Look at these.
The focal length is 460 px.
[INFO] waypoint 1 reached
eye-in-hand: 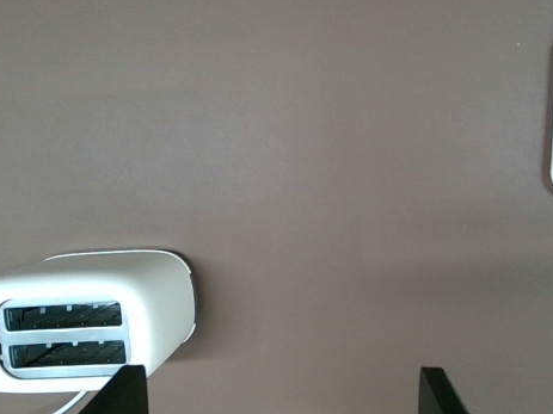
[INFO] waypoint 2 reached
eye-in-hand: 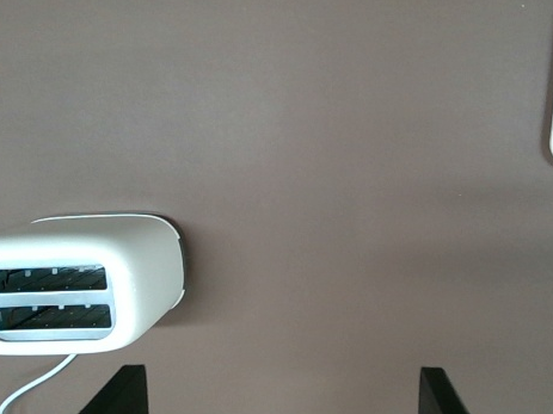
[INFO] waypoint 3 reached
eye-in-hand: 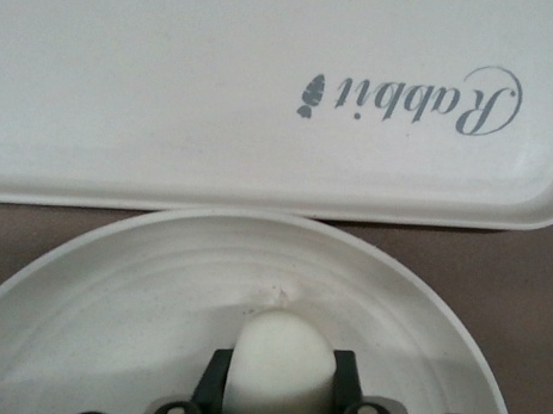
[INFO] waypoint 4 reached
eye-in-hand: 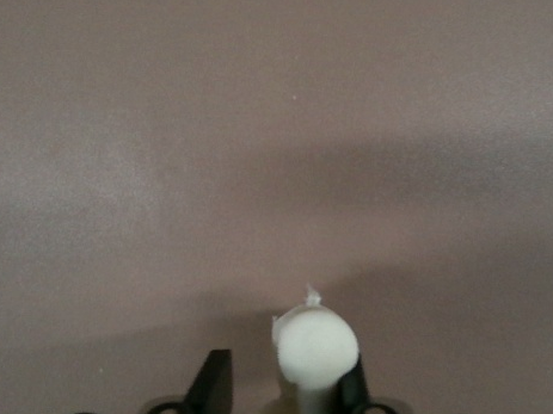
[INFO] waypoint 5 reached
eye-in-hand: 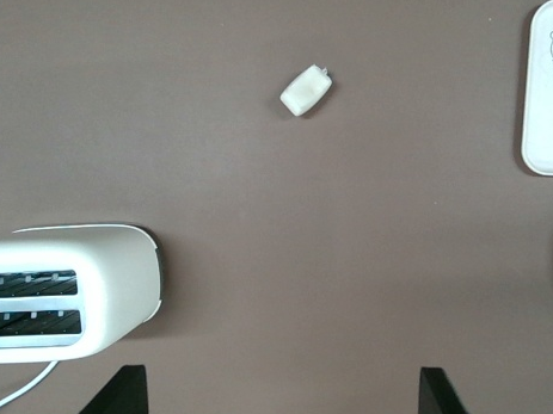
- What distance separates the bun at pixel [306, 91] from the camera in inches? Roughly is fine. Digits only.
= 23
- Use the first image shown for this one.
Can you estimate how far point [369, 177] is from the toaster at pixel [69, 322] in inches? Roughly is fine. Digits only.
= 16
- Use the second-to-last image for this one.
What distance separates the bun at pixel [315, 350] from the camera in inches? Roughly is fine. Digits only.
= 5
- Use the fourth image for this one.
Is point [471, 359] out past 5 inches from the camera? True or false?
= true
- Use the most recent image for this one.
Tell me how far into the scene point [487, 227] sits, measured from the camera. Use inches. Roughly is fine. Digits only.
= 23
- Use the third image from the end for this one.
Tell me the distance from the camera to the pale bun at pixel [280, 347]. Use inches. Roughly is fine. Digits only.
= 5
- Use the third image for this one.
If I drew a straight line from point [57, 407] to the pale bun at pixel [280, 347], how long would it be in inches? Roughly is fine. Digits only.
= 3
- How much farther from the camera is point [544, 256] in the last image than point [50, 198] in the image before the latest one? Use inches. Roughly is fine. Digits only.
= 15
